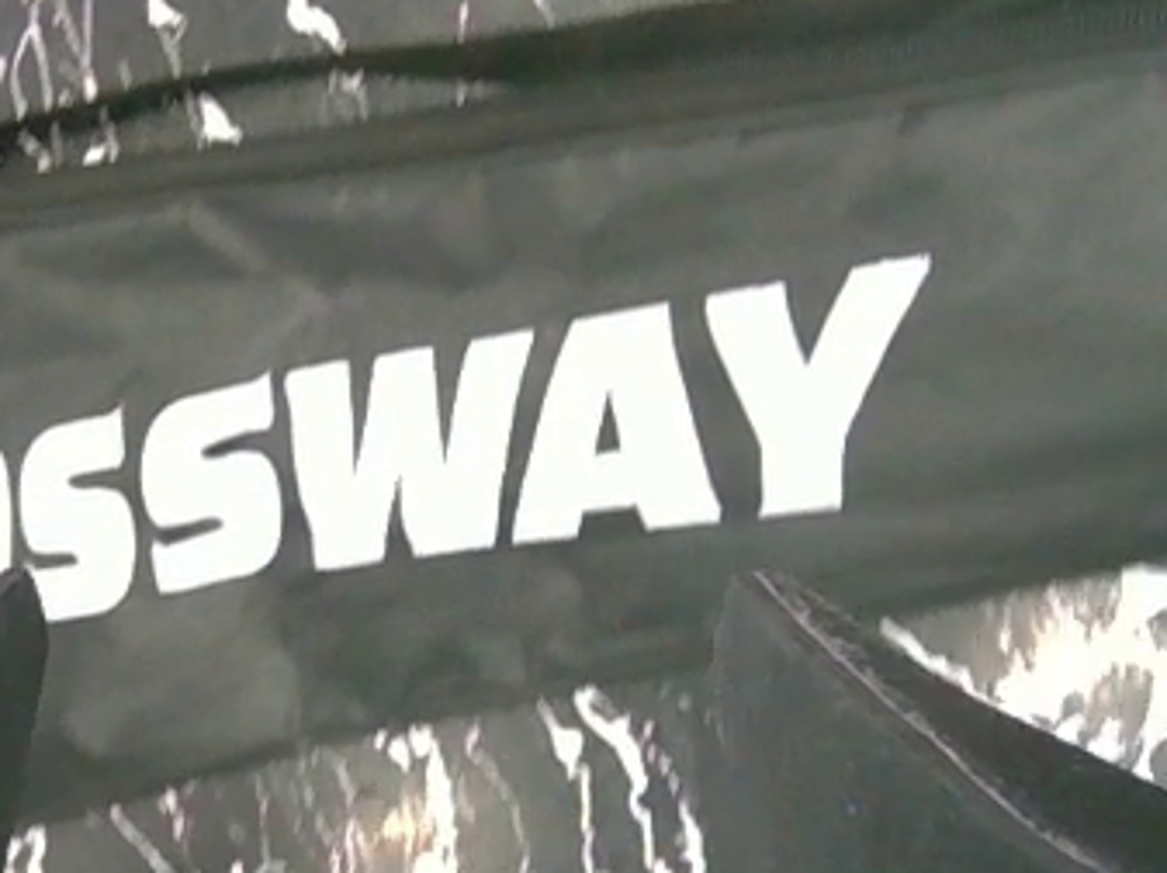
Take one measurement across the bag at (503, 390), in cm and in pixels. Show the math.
Actual size ≈ 15.7 cm
Opposite edges: (426, 50), (571, 684)
Apparent size = √((571 - 426)² + (684 - 50)²) = 650 px
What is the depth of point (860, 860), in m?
0.105
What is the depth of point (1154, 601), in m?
0.301
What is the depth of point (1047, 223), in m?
0.274
